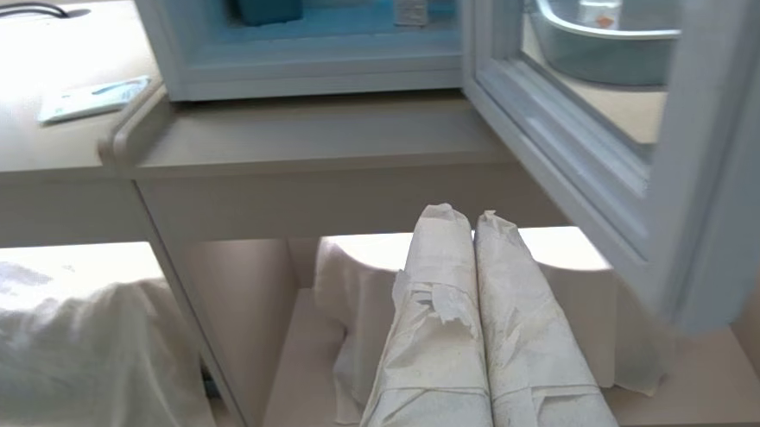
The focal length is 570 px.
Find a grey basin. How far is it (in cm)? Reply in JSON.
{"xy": [585, 47], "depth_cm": 63.8}
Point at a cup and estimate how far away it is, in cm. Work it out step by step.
Location: (599, 11)
Edge pixels: (579, 10), (621, 13)
Size in the image = √((621 − 579)² + (13 − 10)²) = 42 px
Physical size ≈ 4.8 cm
Depth = focal length × physical size / size in the image = 570 × 4.8 / 42 = 65.1 cm
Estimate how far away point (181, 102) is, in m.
0.673
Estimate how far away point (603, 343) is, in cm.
81.4
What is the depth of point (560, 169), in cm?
41.9
